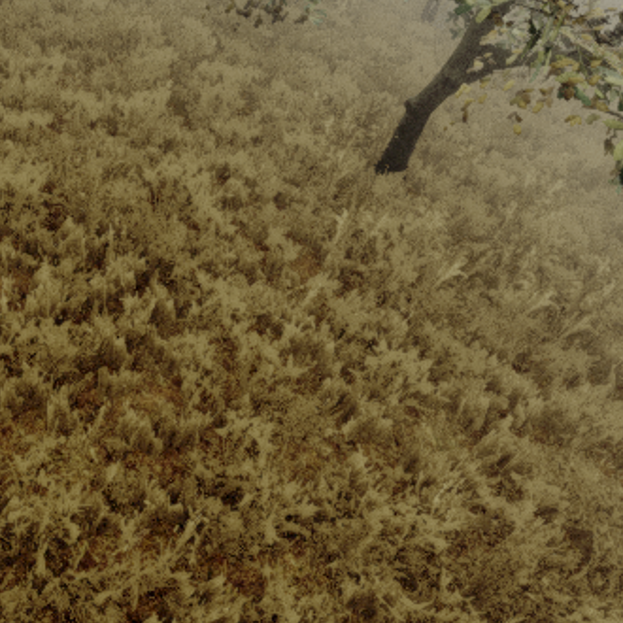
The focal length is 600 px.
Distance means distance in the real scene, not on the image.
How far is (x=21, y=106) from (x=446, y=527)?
584 cm

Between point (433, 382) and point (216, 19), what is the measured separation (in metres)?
7.49

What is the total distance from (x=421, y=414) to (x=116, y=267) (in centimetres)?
295

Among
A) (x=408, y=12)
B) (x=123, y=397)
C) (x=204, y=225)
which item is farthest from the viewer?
(x=408, y=12)

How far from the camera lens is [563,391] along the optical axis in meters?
6.20

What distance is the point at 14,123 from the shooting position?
18.2 ft

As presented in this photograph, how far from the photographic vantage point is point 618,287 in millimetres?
7424

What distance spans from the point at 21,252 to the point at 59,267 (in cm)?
56

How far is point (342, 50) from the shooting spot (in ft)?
35.5

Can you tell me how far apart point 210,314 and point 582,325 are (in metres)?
3.85

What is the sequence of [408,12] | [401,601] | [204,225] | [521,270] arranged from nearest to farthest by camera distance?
[401,601] → [204,225] → [521,270] → [408,12]

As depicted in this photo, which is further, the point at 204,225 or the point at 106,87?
the point at 106,87

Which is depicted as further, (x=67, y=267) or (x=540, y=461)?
(x=540, y=461)

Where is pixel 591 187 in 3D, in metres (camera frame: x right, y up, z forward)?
(4.57, 2.12, 10.39)

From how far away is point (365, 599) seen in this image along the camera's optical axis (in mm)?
4146

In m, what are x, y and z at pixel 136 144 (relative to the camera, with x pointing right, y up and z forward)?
(-2.01, 1.93, 6.55)

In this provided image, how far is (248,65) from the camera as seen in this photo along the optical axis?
28.3 feet

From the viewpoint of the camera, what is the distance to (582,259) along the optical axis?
323 inches

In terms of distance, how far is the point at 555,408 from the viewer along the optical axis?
6001mm

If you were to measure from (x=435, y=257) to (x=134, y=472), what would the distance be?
3.75 meters

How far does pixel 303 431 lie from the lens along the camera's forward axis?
4617mm

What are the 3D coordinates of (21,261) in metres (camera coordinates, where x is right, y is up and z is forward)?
(-2.40, 0.42, 4.75)

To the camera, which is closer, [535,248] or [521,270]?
[521,270]
